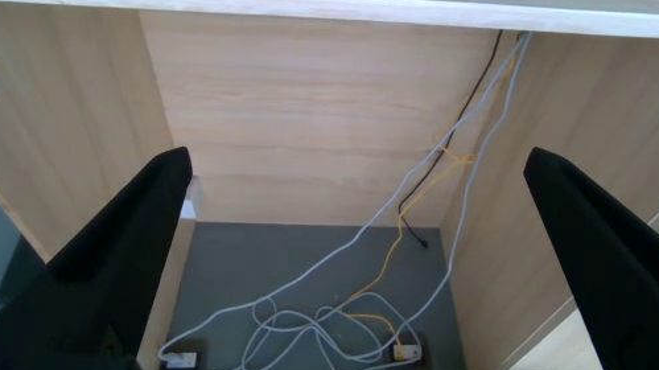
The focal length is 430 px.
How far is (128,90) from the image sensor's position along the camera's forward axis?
0.830m

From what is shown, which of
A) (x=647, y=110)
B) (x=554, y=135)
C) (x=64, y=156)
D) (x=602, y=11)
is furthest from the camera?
(x=554, y=135)

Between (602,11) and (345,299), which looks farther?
(345,299)

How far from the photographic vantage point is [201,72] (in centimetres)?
95.4

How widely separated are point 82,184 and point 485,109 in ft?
2.688

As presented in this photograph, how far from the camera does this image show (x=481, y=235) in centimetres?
106.3

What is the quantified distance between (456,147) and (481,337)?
1.504 ft

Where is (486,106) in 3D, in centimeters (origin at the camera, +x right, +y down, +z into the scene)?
(35.7, -17.6, 100.0)

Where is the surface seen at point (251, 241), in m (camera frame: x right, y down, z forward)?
(-0.227, 0.168, 1.316)

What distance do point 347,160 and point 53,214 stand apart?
0.696 metres

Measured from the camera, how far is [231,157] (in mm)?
1146

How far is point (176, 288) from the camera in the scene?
119.2 centimetres

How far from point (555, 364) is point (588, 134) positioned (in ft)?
1.580

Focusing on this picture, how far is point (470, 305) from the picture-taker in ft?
3.665

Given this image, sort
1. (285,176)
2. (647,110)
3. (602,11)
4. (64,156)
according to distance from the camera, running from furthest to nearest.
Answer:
1. (285,176)
2. (64,156)
3. (647,110)
4. (602,11)

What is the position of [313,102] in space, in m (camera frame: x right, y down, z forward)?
(-0.034, -0.187, 1.016)

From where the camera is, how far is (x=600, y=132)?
0.665 metres

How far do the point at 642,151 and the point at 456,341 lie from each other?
75.1cm

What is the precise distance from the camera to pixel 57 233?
636 millimetres

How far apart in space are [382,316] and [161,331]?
56.3 cm

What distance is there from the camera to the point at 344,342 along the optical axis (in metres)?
1.151

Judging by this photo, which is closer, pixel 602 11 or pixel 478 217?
pixel 602 11

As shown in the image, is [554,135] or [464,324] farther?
[464,324]
